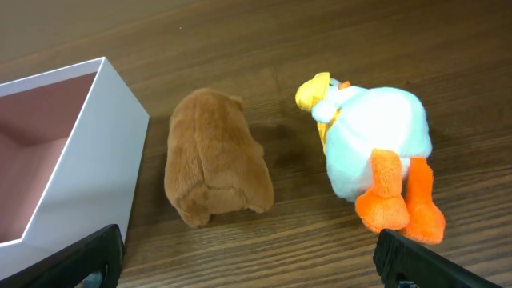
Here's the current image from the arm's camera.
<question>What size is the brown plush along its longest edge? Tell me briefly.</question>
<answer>I make the brown plush about 9.9 centimeters.</answer>
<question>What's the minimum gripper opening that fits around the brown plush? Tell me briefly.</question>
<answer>Just about 7.0 centimeters.</answer>
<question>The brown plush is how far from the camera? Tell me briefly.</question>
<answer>The camera is 17.7 centimeters from the brown plush.</answer>
